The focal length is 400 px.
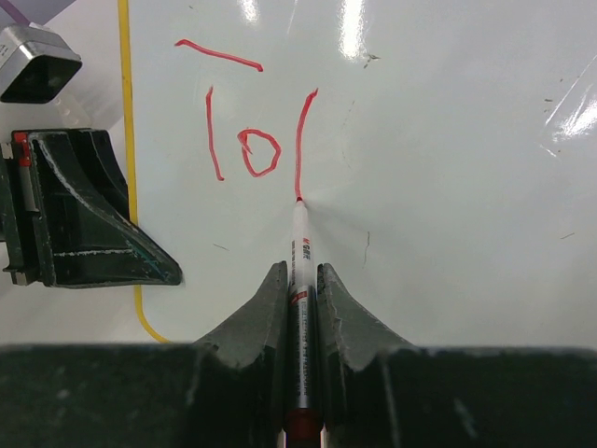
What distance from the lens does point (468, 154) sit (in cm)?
17.0

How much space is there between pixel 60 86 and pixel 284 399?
0.890 ft

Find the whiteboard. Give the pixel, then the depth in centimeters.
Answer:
(493, 140), 16.3 centimeters

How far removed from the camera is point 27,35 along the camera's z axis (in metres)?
0.235

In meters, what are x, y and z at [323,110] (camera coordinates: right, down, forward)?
(0.012, -0.053, 0.189)

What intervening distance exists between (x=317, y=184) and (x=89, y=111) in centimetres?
38.3

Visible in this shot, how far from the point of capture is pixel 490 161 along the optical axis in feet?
0.547

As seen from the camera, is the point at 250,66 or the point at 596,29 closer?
the point at 596,29

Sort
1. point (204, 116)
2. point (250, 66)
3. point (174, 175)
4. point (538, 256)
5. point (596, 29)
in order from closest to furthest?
point (596, 29) → point (538, 256) → point (250, 66) → point (204, 116) → point (174, 175)

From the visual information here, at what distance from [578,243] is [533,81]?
0.070 metres

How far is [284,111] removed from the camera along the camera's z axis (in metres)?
0.198

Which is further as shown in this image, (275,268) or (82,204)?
(82,204)

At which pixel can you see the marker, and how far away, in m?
[298,246], 0.164 m

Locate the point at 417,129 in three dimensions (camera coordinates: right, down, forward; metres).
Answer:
(0.052, -0.041, 0.175)

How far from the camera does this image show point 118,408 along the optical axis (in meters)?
0.032

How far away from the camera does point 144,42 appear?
8.48 inches

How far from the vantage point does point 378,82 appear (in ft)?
0.571

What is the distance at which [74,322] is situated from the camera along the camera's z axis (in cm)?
35.4

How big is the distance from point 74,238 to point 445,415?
28.4 cm
